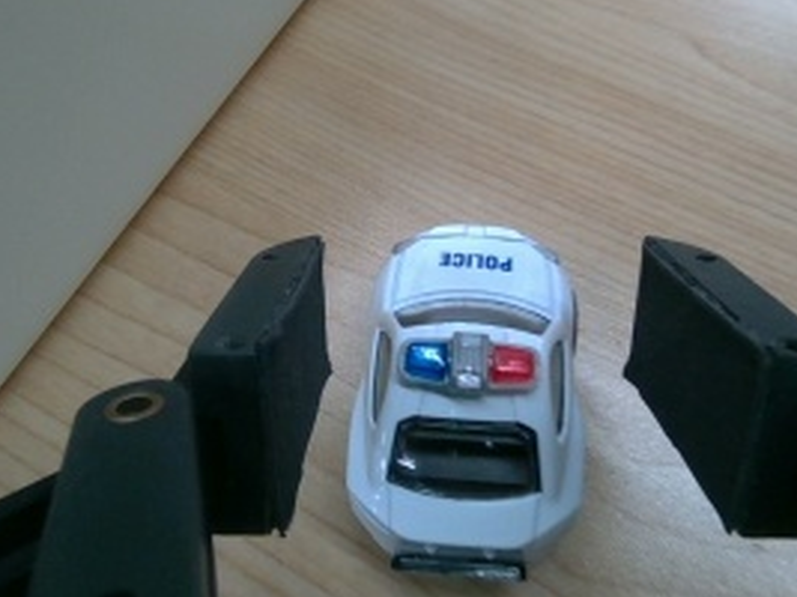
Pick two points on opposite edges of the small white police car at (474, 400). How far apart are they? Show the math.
Actual size ≈ 3.2 cm
Endpoints: (358, 389), (581, 411)
Size in the image = √((581 - 358)² + (411 - 389)²) = 224 px
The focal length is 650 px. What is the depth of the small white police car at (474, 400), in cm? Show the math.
Distance from the camera = focal length × actual size / size in the image = 650 × 3.2 / 224 = 9.3 cm
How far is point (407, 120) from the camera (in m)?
0.167
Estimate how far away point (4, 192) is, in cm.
11.7
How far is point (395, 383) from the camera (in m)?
0.092
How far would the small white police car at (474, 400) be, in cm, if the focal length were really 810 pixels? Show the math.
Distance from the camera = focal length × actual size / size in the image = 810 × 3.2 / 224 = 11.6 cm
